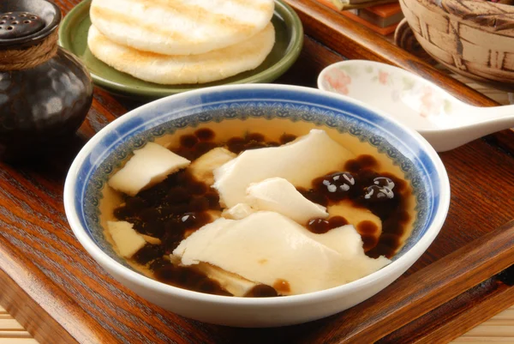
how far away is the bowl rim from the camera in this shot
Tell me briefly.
35.2 centimetres or so.
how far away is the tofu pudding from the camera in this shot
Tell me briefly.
40.8 centimetres or so.
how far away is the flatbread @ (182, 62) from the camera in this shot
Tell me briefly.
52.1 centimetres or so.
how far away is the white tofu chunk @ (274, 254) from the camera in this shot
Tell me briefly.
38.7 centimetres or so.
